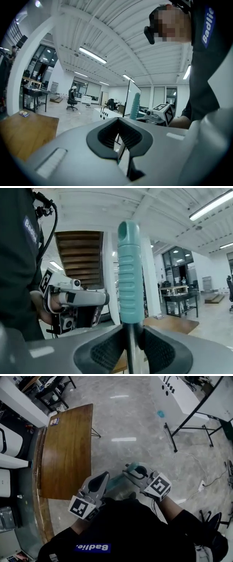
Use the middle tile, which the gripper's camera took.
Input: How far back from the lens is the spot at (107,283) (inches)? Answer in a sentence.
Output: The camera sees the spot at (107,283) at a depth of 96.7in.
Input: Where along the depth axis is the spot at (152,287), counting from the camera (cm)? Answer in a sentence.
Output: The spot at (152,287) sits 179.5cm from the camera.
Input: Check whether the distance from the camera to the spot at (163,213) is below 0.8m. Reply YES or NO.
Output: NO
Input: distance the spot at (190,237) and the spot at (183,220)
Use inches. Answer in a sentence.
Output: The actual distance between the spot at (190,237) and the spot at (183,220) is close to 48.8in.
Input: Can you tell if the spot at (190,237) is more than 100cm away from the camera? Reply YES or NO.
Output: YES
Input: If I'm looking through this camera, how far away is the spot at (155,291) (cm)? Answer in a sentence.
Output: The distance between the lens and the spot at (155,291) is 179.7cm.
